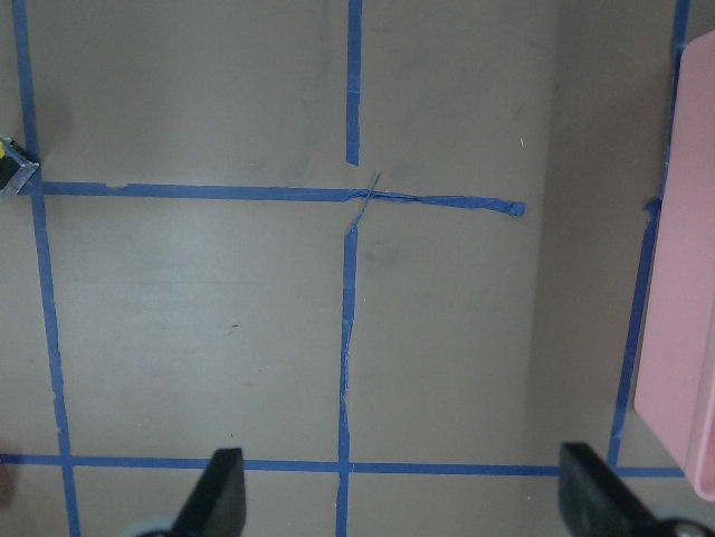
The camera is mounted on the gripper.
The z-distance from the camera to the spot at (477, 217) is 40.6 cm.
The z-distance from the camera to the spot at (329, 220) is 40.7 cm.
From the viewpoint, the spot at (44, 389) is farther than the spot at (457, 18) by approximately 7.0 cm.
